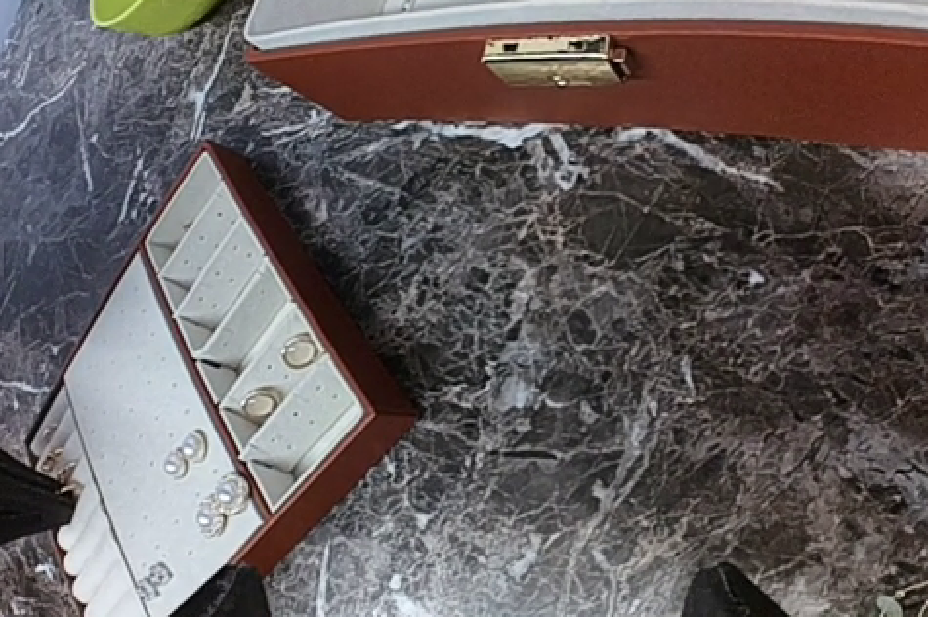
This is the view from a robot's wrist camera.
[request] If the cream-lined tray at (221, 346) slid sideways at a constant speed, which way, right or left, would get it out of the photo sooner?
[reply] left
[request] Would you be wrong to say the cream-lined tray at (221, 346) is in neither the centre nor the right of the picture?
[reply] no
